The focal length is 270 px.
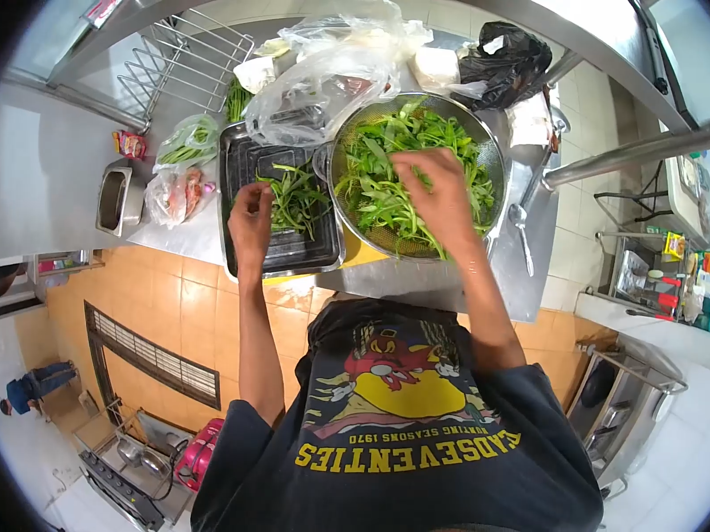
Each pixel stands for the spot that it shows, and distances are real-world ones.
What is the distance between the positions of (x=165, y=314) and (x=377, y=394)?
1877 mm

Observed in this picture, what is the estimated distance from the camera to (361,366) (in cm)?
35.0

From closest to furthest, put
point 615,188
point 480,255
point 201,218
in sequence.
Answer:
point 480,255 < point 201,218 < point 615,188

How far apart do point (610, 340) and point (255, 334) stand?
88.42 inches

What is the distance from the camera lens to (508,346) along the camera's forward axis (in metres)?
0.315

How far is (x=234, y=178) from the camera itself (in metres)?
0.523

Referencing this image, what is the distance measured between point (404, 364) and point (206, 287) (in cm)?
158.6

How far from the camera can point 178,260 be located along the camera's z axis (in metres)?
1.512

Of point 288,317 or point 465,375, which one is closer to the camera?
point 465,375

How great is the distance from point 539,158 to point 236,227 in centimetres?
65.4

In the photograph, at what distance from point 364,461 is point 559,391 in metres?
2.011

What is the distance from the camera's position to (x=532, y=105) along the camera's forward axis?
424 mm

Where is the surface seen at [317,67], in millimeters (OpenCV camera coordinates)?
(-69, -330, 363)

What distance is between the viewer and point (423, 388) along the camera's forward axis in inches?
11.72

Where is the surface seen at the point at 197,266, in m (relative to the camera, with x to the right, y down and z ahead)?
(-1.032, 0.004, 1.570)

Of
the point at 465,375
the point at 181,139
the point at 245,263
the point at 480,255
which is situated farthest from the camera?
the point at 181,139

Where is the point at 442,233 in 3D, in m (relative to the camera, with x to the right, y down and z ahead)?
(0.101, -0.038, 0.304)

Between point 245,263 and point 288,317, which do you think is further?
point 288,317

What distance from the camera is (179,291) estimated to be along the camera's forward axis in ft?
4.966

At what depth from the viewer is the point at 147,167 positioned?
56.0 centimetres

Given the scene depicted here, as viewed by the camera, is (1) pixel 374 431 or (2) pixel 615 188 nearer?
(1) pixel 374 431

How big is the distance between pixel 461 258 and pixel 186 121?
663mm

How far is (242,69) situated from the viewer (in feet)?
1.534
